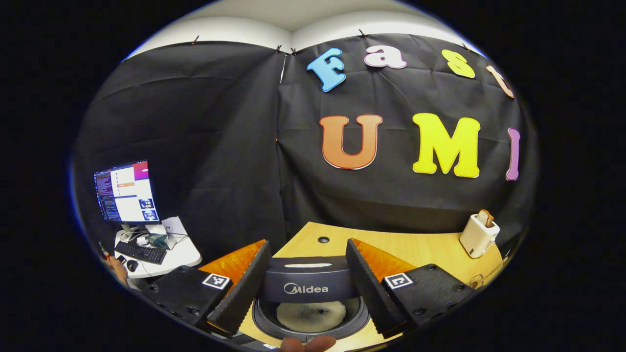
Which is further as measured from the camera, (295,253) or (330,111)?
(330,111)

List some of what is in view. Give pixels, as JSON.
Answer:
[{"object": "monitor", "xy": [127, 190]}, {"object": "dark lid", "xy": [308, 286]}]

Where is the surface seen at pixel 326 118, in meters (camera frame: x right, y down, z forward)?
(0.073, -0.335, 0.719)

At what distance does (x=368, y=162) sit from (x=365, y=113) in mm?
254

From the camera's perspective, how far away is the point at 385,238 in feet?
1.91

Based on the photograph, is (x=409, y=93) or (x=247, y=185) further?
(x=247, y=185)

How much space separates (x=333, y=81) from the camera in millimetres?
648

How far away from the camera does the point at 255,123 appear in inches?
30.17

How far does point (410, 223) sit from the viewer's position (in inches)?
22.69

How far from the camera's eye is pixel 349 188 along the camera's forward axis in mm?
684

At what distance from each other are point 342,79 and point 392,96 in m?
0.28

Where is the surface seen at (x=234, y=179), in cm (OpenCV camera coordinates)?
(-41.8, 1.4, 76.2)

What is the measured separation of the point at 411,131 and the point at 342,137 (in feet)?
1.03

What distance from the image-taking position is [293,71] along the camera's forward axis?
0.74 metres

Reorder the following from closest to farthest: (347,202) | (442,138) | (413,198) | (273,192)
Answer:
(442,138), (413,198), (347,202), (273,192)

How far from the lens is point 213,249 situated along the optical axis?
28.47 inches

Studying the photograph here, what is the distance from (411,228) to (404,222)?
5.8 centimetres

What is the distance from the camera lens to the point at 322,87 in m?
0.69
